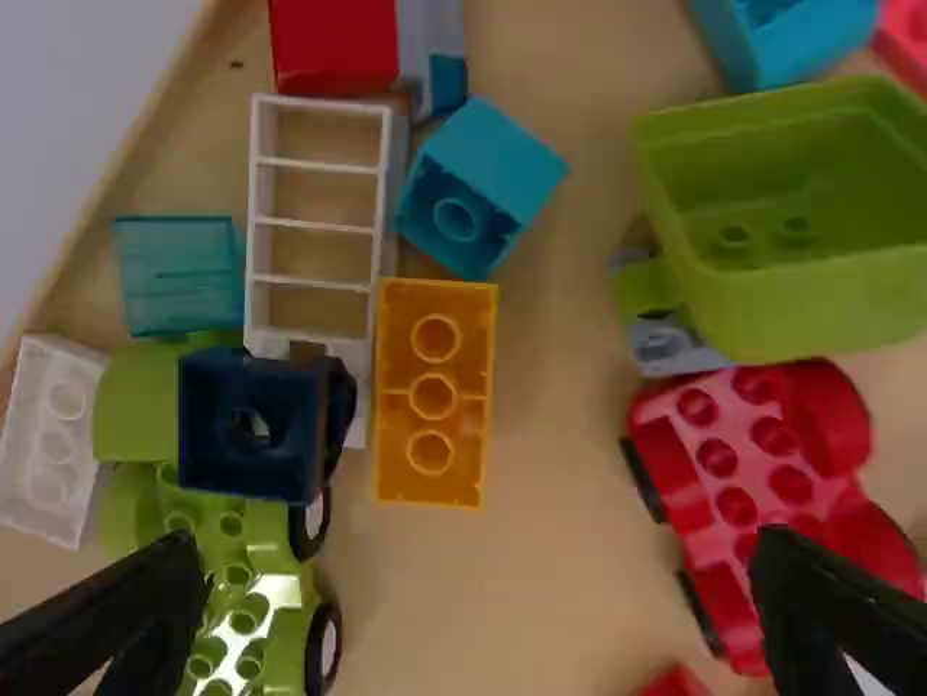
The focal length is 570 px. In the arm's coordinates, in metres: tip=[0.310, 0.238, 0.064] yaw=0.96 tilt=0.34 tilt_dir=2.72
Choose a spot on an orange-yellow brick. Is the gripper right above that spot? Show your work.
Orange-yellow brick: pixel (433, 463)
Going straight down, the gripper lands at: (493, 448)
Gap right in the image ≈ -0.017 m
Gap up in the image ≈ -0.005 m
Image right, in the arm's axes = (cos(yaw), sin(yaw)) = (cos(0.96), sin(0.96)) = (0.574, 0.819)
Image up, in the arm's axes = (-sin(yaw), cos(yaw)) = (-0.819, 0.574)
Move = gap right * image right + gap up * image up = -0.017 * (0.574, 0.819) + (-0.005) * (-0.819, 0.574) = (-0.006, -0.017) m
New position = tip + move = (0.310, 0.238) + (-0.006, -0.017) = (0.304, 0.221) m
Length of the move = sqrt((-0.006)^2 + (-0.017)^2) = 0.018 m
Lined up (within 0.02 m)? 0.018 < 0.02, so yes
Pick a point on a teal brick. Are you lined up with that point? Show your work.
Teal brick: pixel (498, 160)
Going straight down, the gripper lands at: (493, 448)
Gap right in the image ≈ 0.001 m
Gap up in the image ≈ 0.077 m
Image right, in the arm's axes = (cos(yaw), sin(yaw)) = (cos(0.96), sin(0.96)) = (0.574, 0.819)
Image up, in the arm's axes = (-sin(yaw), cos(yaw)) = (-0.819, 0.574)
Move = gap right * image right + gap up * image up = 0.001 * (0.574, 0.819) + 0.077 * (-0.819, 0.574) = (-0.062, 0.045) m
New position = tip + move = (0.310, 0.238) + (-0.062, 0.045) = (0.248, 0.283) m
Length of the move = sqrt((-0.062)^2 + 0.045^2) = 0.077 m
Lined up (within 0.02 m)? 0.077 >= 0.02, so no
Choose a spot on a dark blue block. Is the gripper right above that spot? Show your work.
Dark blue block: pixel (246, 471)
Going straight down, the gripper lands at: (493, 448)
Gap right in the image ≈ -0.060 m
Gap up in the image ≈ -0.001 m
Image right, in the arm's axes = (cos(yaw), sin(yaw)) = (cos(0.96), sin(0.96)) = (0.574, 0.819)
Image up, in the arm's axes = (-sin(yaw), cos(yaw)) = (-0.819, 0.574)
Move = gap right * image right + gap up * image up = -0.060 * (0.574, 0.819) + (-0.001) * (-0.819, 0.574) = (-0.034, -0.050) m
New position = tip + move = (0.310, 0.238) + (-0.034, -0.050) = (0.276, 0.188) m
Length of the move = sqrt((-0.034)^2 + (-0.050)^2) = 0.060 m
Lined up (within 0.02 m)? 0.060 >= 0.02, so no
